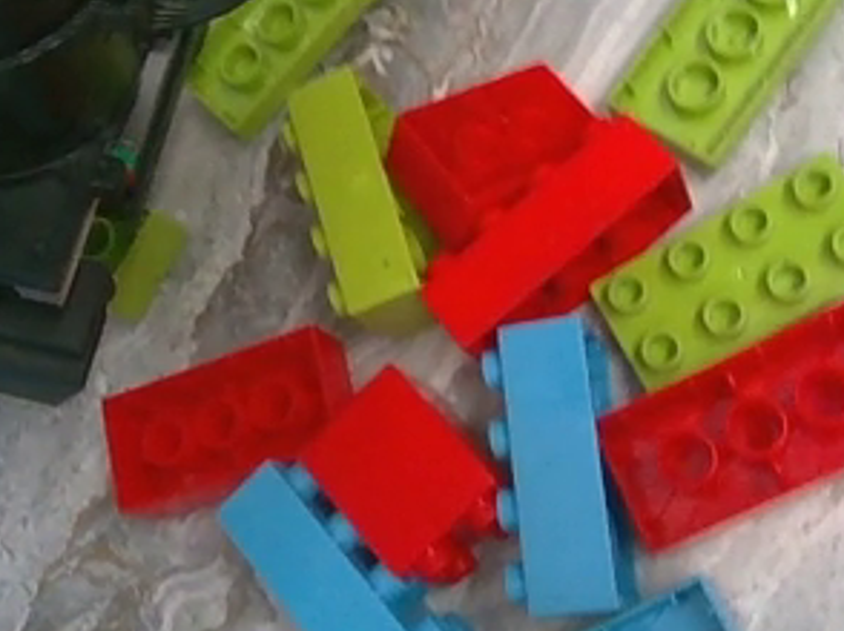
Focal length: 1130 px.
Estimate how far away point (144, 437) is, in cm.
29.3
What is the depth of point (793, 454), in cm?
23.7
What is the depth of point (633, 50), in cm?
29.3
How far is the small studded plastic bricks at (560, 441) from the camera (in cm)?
24.4
